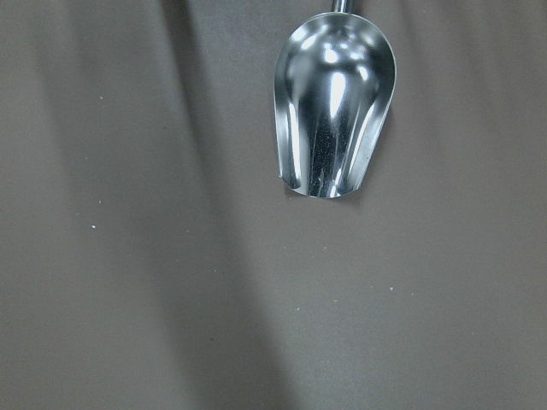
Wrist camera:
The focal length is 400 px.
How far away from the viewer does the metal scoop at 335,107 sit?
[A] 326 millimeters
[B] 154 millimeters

[A]

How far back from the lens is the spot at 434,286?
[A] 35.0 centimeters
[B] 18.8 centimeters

[A]

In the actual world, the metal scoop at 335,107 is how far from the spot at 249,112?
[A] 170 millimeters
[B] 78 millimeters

[B]

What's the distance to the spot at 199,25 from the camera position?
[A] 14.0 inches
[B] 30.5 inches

[A]

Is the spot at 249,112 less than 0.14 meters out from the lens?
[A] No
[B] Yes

[A]

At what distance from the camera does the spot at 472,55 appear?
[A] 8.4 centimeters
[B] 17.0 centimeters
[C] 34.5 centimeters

[C]

